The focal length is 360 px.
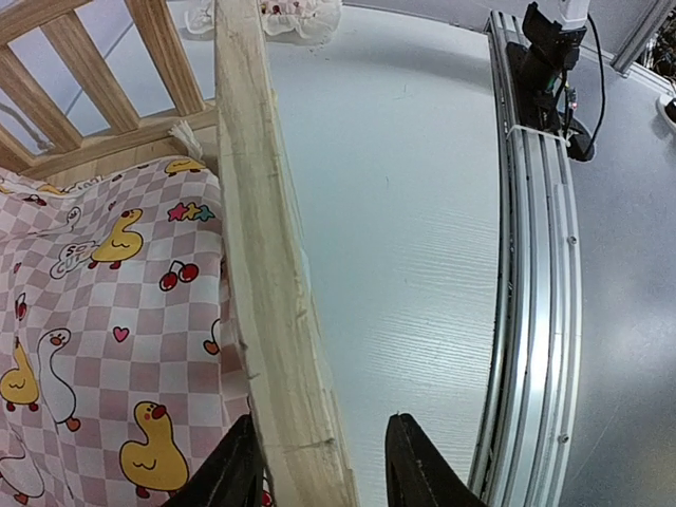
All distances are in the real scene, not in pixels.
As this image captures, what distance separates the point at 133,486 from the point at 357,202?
14.10 inches

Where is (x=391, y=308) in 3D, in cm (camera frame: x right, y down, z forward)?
(6.7, 6.5, 37.5)

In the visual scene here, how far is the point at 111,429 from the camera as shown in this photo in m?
0.14

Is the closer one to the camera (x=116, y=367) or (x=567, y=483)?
(x=116, y=367)

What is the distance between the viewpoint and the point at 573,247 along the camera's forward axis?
386 millimetres

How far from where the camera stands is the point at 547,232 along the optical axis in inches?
15.55

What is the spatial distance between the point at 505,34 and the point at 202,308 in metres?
0.68

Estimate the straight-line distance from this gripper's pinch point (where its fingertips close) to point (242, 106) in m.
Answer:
0.10

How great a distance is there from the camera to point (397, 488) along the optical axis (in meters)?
0.08

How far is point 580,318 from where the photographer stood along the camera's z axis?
355mm

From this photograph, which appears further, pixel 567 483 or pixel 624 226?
pixel 624 226

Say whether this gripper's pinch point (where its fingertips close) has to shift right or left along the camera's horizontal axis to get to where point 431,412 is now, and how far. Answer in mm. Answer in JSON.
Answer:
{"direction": "right", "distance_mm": 107}

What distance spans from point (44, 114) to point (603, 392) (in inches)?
26.52

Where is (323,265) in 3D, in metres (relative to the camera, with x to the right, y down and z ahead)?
(-0.005, 0.020, 0.393)

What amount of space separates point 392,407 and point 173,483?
25.0 centimetres

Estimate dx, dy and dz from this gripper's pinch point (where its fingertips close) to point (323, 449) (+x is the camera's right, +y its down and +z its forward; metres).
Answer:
(-0.001, -0.011, -0.026)

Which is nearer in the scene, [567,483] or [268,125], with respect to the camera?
[268,125]

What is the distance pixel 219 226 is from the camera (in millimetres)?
209

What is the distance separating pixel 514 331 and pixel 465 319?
0.202 feet

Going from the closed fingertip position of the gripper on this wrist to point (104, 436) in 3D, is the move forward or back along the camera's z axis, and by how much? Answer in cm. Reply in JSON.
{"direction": "forward", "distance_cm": 5.0}

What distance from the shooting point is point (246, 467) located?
7.8 cm

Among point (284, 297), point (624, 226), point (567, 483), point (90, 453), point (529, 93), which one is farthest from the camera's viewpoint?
point (529, 93)

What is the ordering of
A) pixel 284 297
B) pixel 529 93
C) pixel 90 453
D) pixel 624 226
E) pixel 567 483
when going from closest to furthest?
1. pixel 284 297
2. pixel 90 453
3. pixel 567 483
4. pixel 624 226
5. pixel 529 93

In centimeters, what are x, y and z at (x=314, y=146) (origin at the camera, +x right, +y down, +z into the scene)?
(-1.8, -12.9, 44.8)

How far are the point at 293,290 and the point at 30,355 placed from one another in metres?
0.20

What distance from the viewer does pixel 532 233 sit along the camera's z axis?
0.40m

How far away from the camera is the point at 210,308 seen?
0.18 m
